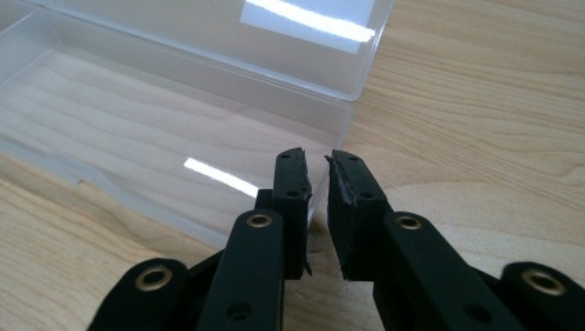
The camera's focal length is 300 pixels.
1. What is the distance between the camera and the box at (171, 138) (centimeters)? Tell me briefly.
Looking through the camera, the box at (171, 138) is about 13.6 centimeters away.
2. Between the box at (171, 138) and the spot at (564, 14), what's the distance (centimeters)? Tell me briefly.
Between the box at (171, 138) and the spot at (564, 14), the distance is 26.2 centimeters.
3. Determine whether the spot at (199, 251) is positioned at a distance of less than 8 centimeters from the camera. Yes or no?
no
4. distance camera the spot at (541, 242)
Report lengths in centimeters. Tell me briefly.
The spot at (541, 242) appears at a camera distance of 11.6 centimeters.
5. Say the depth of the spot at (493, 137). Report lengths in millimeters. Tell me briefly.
The spot at (493, 137) sits 142 millimeters from the camera.
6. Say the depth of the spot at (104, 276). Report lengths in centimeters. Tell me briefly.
Relative to the camera, the spot at (104, 276) sits at a depth of 10.4 centimeters.
